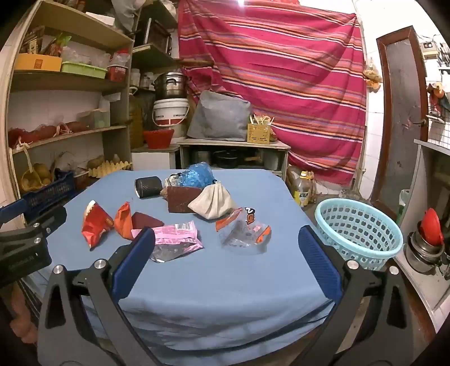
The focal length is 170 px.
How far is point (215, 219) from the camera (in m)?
0.381
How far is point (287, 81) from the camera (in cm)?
127.0
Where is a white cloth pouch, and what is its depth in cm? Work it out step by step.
Location: (214, 201)
Endpoints: (195, 212), (228, 192)
Size in the image = √((228 − 195)² + (212 − 192)²) = 39 px
Physical size ≈ 8.8 cm
Distance from the camera = focal length × physical size / size in the image = 170 × 8.8 / 39 = 38.4 cm
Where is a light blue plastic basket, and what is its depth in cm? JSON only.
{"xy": [358, 230], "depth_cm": 39.0}
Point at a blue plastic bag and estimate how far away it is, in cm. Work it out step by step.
Location: (199, 174)
Endpoints: (177, 183), (211, 171)
Size in the image = √((211 − 177)² + (183 − 171)²) = 36 px
Physical size ≈ 9.1 cm
Distance from the camera = focal length × physical size / size in the image = 170 × 9.1 / 36 = 43.0 cm
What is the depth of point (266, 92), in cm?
132.8
